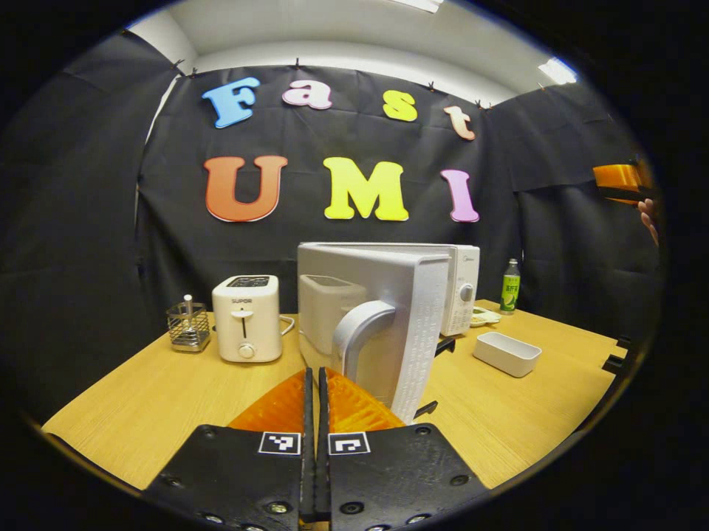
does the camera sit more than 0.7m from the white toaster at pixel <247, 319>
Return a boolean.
False

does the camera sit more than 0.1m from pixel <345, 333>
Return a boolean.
True

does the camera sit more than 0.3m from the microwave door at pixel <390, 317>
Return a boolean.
False

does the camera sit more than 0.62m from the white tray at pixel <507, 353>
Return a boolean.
False

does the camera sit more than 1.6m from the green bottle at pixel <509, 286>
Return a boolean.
False

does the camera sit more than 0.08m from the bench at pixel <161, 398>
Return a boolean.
True

